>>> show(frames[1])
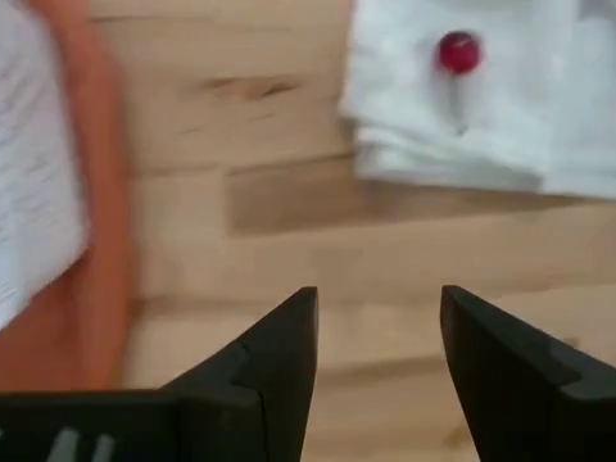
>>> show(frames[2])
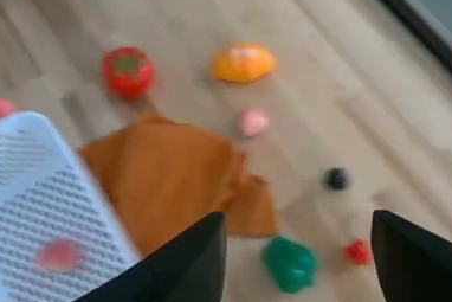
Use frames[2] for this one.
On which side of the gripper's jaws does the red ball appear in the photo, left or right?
right

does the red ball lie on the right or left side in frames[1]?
right

